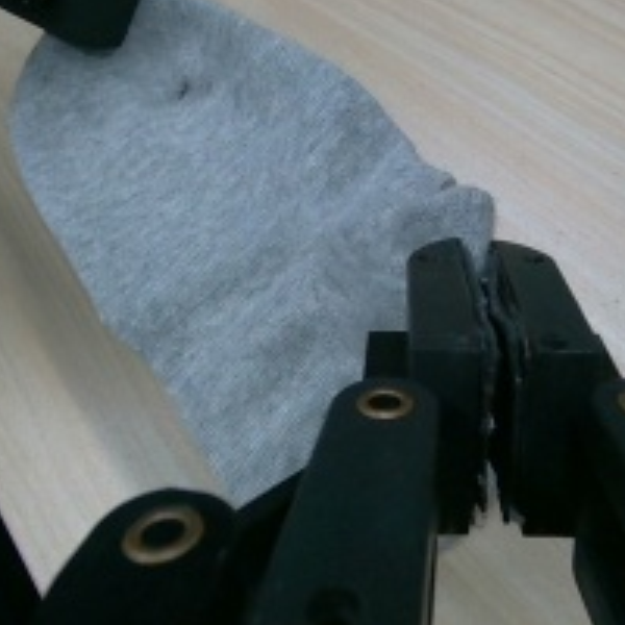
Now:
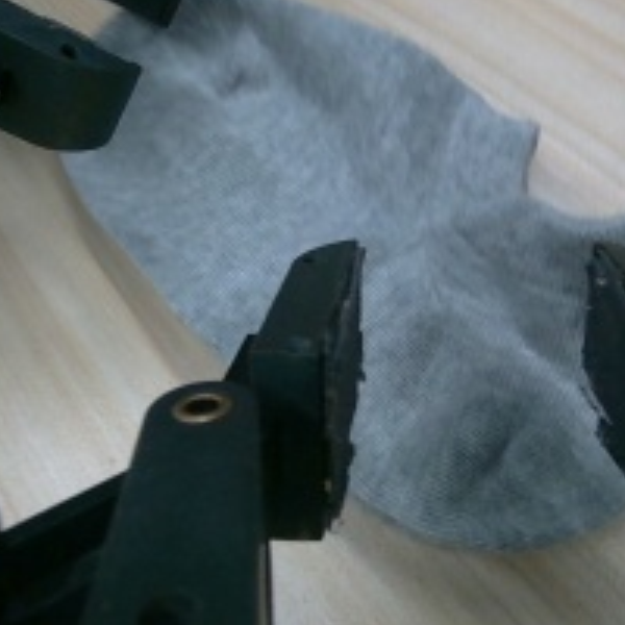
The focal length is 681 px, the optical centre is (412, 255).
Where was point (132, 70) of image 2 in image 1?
moved
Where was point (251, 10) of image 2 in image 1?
moved
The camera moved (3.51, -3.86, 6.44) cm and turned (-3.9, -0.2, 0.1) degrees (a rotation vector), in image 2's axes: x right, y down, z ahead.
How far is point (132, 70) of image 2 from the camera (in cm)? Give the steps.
Match in image 1: it moved, so can't triangulate
Estimated depth ~ 12.0 cm
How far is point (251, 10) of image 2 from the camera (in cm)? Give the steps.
Match in image 1: it moved, so can't triangulate
Estimated depth ~ 17.6 cm
